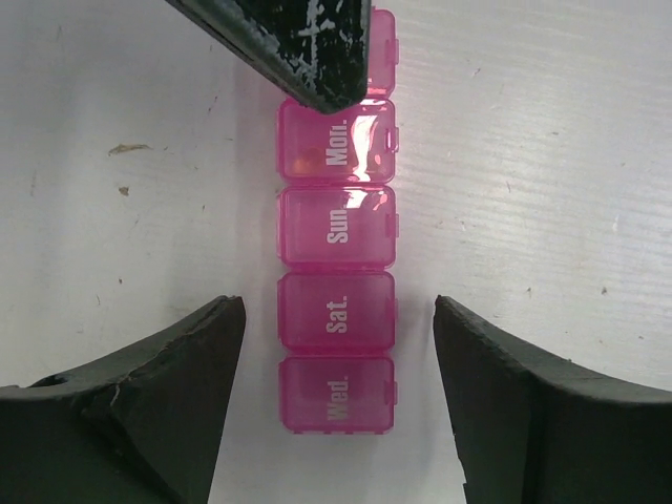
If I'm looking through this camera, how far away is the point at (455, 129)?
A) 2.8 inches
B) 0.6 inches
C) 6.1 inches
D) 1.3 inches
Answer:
C)
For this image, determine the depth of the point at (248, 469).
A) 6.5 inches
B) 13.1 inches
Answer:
A)
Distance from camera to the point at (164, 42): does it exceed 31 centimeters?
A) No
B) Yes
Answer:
A)
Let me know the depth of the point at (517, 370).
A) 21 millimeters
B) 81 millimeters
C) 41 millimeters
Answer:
B)
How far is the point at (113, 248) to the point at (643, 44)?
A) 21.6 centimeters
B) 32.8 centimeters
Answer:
A)
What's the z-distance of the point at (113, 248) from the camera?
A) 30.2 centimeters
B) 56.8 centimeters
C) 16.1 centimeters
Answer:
C)
